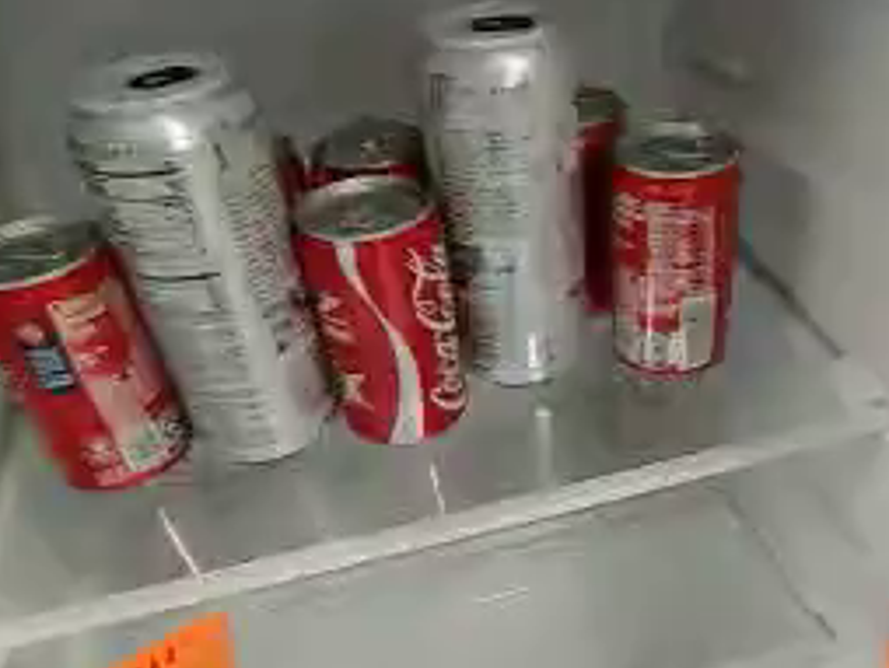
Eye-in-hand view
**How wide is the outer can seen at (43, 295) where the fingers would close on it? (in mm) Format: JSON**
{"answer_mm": 54}

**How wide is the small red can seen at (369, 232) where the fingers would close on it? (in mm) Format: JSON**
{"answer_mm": 55}

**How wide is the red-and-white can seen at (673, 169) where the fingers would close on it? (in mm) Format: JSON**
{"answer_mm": 54}

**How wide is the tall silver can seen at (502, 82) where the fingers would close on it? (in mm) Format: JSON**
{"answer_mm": 58}

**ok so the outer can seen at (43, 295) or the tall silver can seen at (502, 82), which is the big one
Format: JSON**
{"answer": "tall silver can"}

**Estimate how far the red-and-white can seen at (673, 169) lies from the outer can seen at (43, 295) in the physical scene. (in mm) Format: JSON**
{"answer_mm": 245}

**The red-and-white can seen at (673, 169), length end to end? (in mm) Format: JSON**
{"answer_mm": 115}

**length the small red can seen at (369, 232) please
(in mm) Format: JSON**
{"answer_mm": 112}

